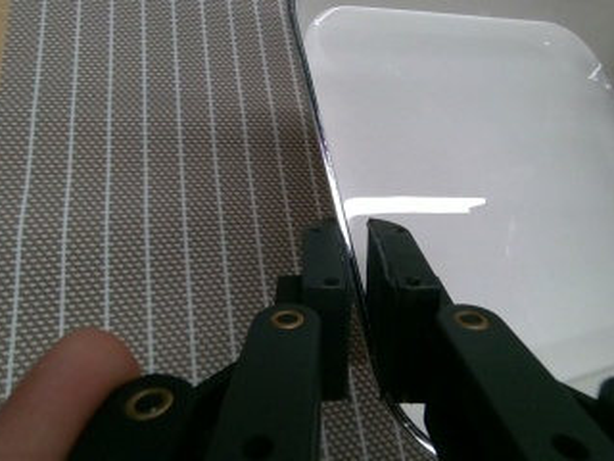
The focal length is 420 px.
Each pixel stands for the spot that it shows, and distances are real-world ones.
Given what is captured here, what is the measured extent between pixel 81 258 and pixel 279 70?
0.377ft

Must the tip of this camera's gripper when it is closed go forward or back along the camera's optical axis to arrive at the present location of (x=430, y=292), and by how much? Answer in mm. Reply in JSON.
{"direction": "back", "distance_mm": 39}

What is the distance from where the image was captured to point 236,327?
5.54 inches

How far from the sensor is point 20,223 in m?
0.137

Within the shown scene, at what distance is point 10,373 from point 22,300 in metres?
0.021

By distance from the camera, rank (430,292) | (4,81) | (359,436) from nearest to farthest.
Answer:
(430,292) < (359,436) < (4,81)

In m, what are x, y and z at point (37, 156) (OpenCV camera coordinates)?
(-0.095, -0.026, 0.148)

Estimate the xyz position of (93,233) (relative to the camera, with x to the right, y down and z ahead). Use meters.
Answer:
(-0.072, 0.001, 0.142)

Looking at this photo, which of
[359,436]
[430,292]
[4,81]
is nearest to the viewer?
[430,292]

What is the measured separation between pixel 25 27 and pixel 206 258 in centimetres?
12.0

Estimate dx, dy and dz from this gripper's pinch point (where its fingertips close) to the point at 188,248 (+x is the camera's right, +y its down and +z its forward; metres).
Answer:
(-0.054, -0.001, 0.034)

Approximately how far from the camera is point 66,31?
17.1 cm

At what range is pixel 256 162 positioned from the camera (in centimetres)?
16.8

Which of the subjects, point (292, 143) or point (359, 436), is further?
point (292, 143)

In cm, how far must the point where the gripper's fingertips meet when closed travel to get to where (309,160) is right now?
7.2

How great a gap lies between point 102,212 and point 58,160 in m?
0.026

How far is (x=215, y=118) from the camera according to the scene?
17.1 centimetres

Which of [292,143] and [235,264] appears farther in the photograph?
[292,143]

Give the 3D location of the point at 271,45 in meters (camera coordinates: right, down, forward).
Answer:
(-0.016, -0.086, 0.195)

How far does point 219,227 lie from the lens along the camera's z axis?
0.153 meters

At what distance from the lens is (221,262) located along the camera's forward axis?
0.148m

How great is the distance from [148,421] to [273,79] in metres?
0.162

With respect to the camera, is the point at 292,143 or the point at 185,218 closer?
the point at 185,218

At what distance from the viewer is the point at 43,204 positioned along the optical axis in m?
0.142

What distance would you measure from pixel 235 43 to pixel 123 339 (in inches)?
5.31

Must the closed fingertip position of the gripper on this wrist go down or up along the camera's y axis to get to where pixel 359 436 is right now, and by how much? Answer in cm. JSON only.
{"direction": "down", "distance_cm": 6.0}

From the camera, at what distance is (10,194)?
5.53 inches
